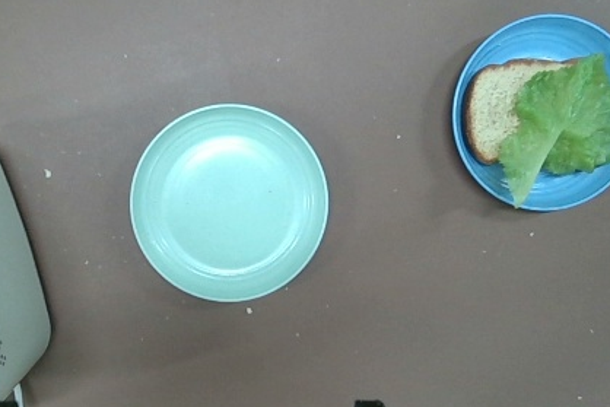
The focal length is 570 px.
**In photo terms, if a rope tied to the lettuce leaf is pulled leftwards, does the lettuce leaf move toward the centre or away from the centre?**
toward the centre

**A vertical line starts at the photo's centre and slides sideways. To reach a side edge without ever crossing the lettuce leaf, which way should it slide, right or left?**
left

